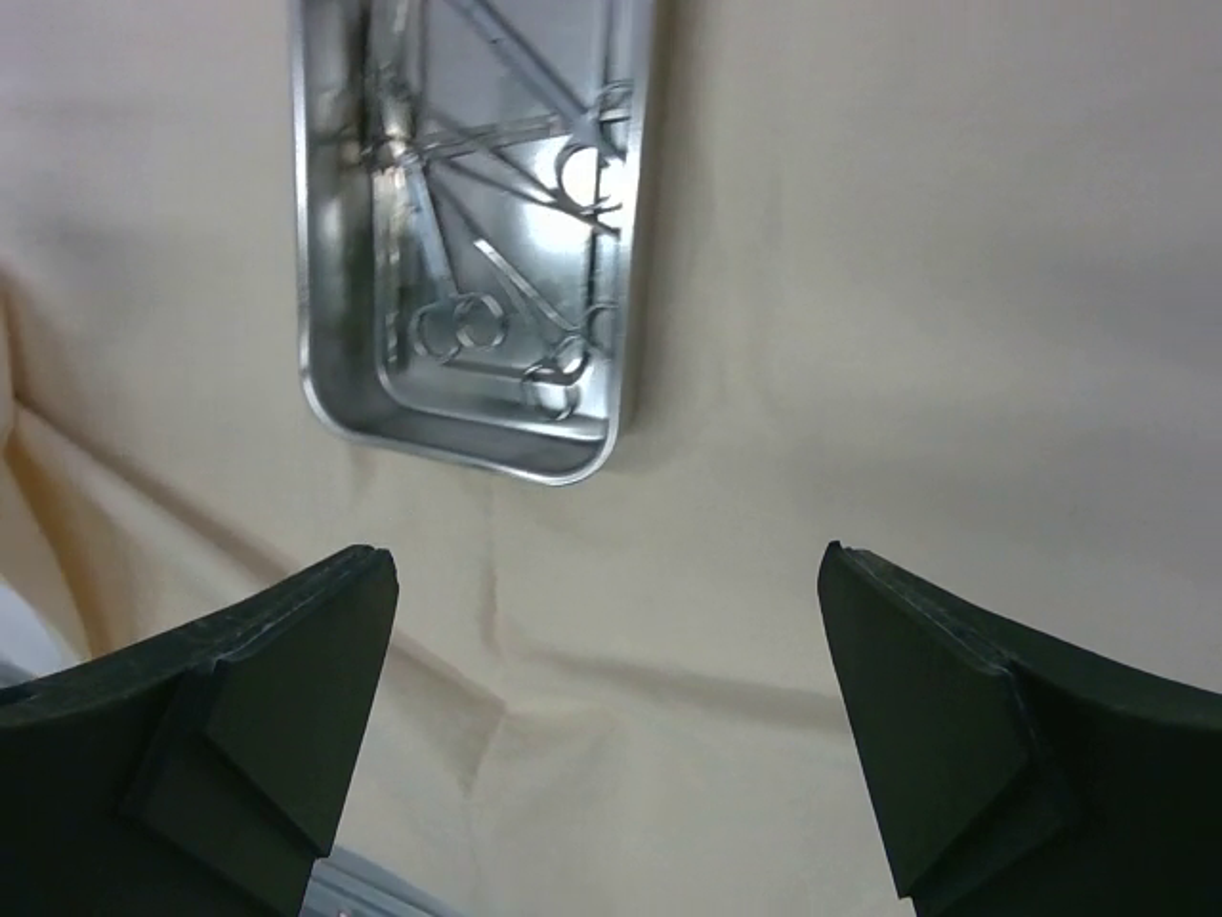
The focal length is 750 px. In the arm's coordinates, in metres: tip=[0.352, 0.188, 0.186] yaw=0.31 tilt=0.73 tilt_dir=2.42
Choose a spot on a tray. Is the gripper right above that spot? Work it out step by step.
Tray: at (346, 392)
Spot straight below the gripper: (781, 401)
Gap right in the image: about -0.203 m
Gap up in the image: about -0.007 m
Image right, in the arm's axes = (cos(yaw), sin(yaw)) = (cos(0.31), sin(0.31)) = (0.952, 0.305)
Image up, in the arm's axes = (-sin(yaw), cos(yaw)) = (-0.305, 0.952)
Move = gap right * image right + gap up * image up = -0.203 * (0.952, 0.305) + (-0.007) * (-0.305, 0.952) = (-0.191, -0.069) m
Goal = tip + move = (0.352, 0.188) + (-0.191, -0.069) = (0.161, 0.119) m
Length of the move = sqrt((-0.191)^2 + (-0.069)^2) = 0.203 m
Lined up (within 0.02 m)? 0.203 >= 0.02, so no
